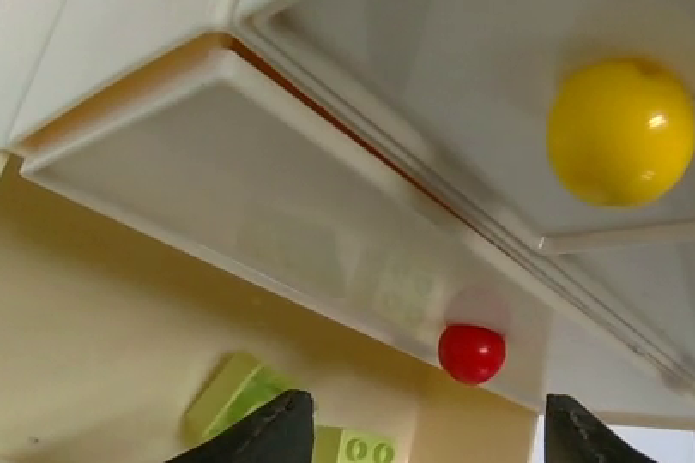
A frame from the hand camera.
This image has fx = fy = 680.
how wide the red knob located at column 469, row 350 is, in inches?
~0.7 in
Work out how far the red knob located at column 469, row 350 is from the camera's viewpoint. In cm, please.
~18.7 cm
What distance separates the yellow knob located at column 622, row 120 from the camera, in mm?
~82 mm
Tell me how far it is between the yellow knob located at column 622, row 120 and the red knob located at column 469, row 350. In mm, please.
~111 mm
